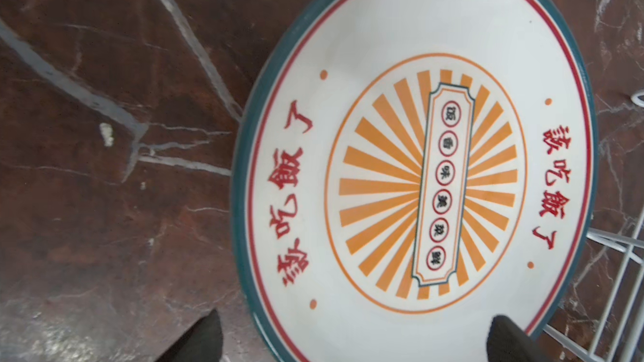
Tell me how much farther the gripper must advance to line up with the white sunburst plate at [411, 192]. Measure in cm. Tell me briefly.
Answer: 7.2 cm from the fingertips.
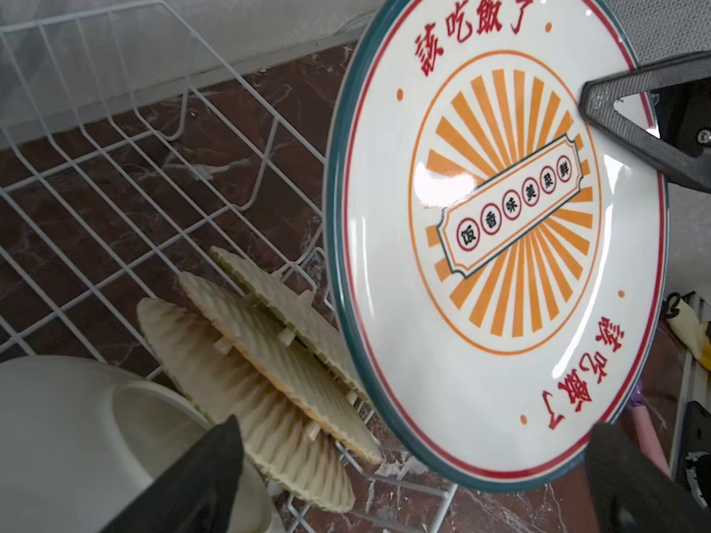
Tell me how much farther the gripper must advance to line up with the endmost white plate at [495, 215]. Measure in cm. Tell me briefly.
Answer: 8.7 cm from the fingertips.
